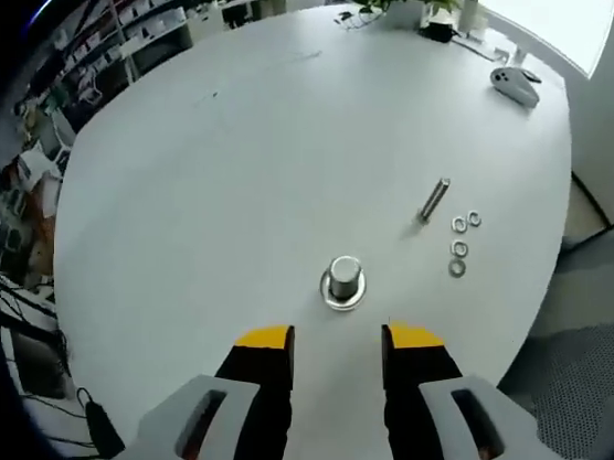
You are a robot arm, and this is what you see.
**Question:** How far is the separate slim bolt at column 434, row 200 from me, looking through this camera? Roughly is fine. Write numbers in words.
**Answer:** eighteen centimetres

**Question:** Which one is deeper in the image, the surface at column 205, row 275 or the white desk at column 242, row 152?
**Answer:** the white desk at column 242, row 152

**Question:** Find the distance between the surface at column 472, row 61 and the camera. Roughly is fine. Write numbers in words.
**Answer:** forty-one centimetres

